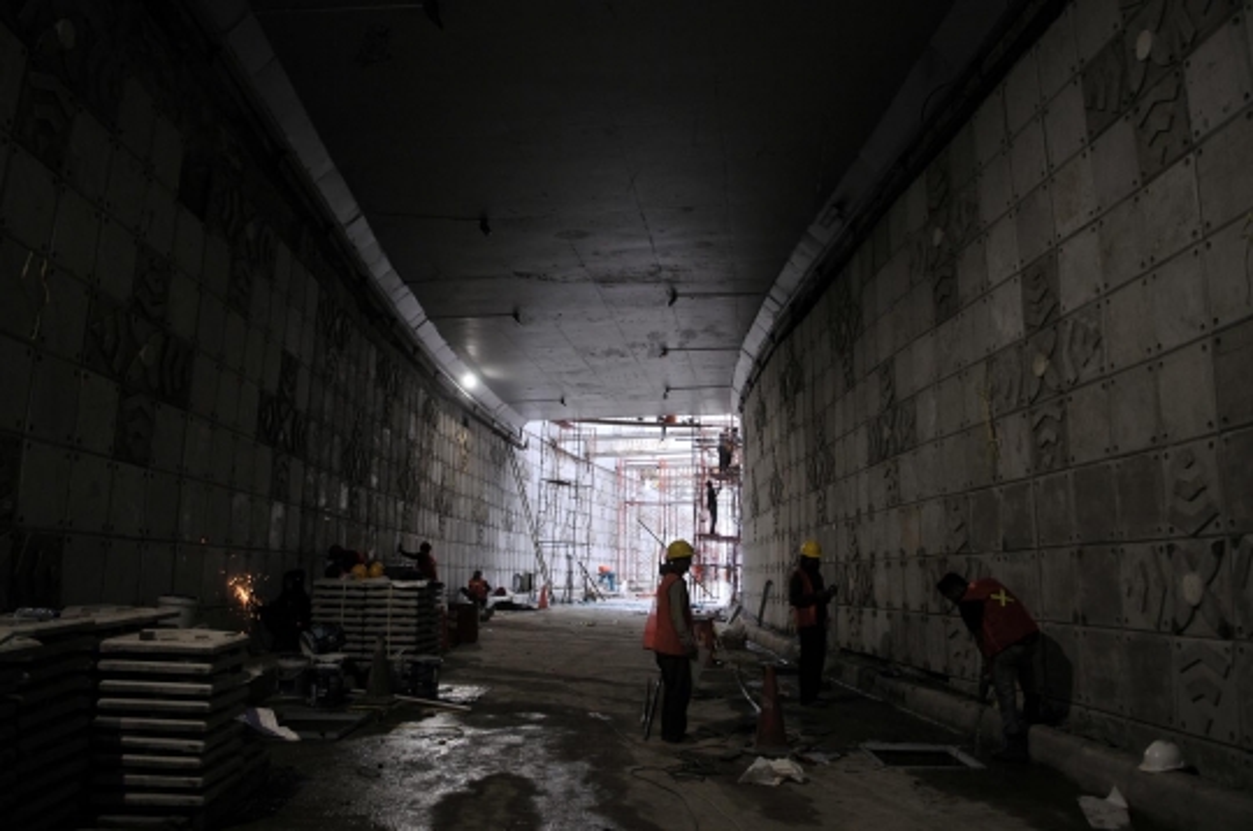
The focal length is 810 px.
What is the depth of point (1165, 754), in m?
4.477
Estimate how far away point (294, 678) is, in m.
7.523
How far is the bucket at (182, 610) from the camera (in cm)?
630.9
